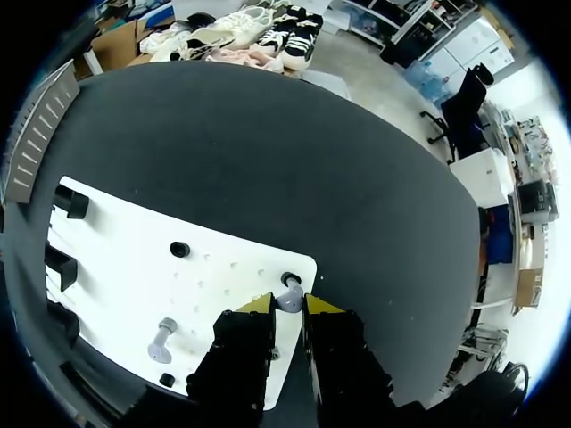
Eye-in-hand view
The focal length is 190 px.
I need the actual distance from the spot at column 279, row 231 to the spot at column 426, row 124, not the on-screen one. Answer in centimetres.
226.7 cm
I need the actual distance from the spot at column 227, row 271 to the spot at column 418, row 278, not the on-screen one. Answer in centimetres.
20.4 cm
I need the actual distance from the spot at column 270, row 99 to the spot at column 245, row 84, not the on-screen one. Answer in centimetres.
3.6 cm
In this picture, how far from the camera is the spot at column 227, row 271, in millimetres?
124 mm
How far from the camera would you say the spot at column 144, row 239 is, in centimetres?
11.0 cm
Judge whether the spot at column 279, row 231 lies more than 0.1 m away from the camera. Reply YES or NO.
YES
